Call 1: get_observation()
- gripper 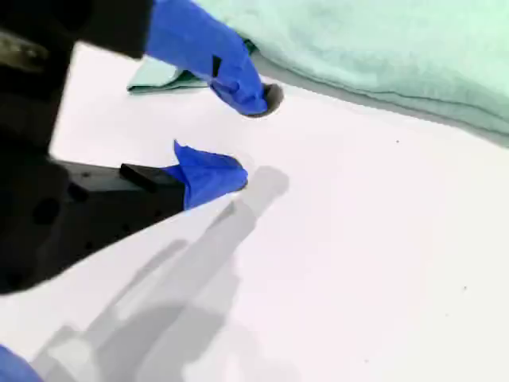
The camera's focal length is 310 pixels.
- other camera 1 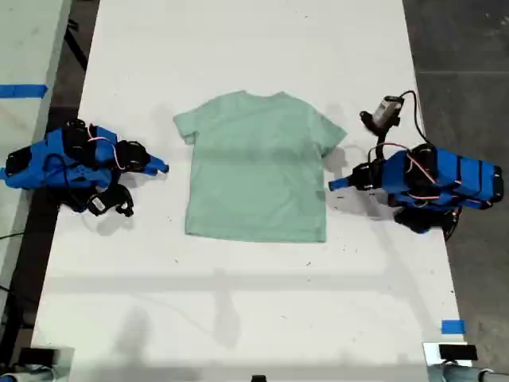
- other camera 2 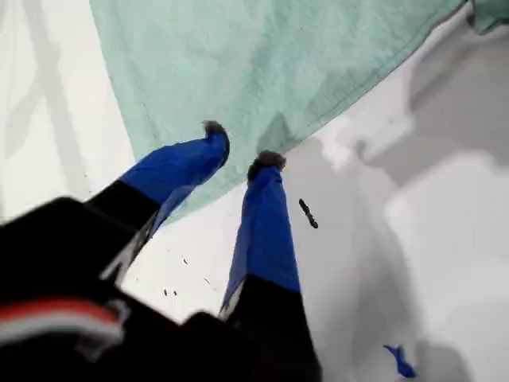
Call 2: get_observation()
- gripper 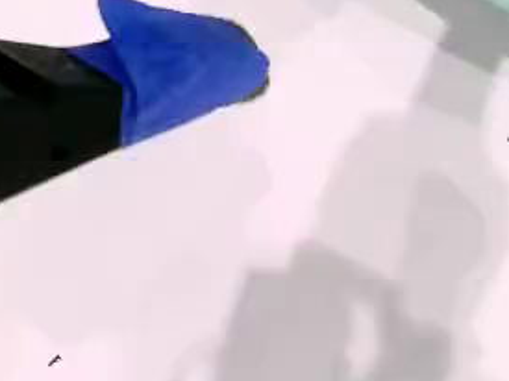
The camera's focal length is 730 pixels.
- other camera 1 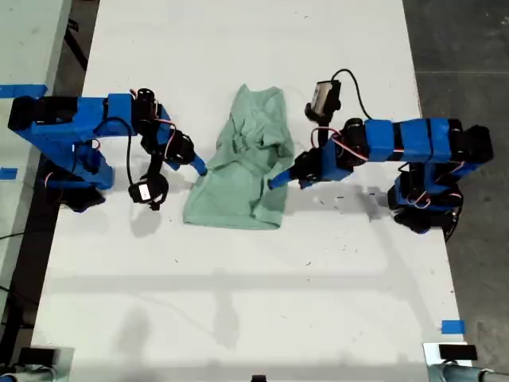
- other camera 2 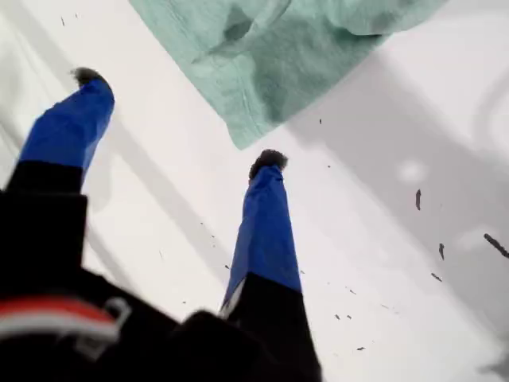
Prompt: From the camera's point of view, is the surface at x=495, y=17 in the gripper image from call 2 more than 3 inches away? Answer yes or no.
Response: yes

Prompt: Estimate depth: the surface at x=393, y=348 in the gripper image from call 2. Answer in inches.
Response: 6.5 inches

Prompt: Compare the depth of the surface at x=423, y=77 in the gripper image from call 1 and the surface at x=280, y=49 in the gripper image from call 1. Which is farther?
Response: the surface at x=280, y=49 in the gripper image from call 1

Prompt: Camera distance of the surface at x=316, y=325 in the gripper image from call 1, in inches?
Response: 4.5 inches

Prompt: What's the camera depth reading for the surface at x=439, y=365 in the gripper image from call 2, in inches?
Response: 6.2 inches

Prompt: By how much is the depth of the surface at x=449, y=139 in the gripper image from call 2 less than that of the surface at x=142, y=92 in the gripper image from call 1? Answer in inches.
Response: 2.2 inches

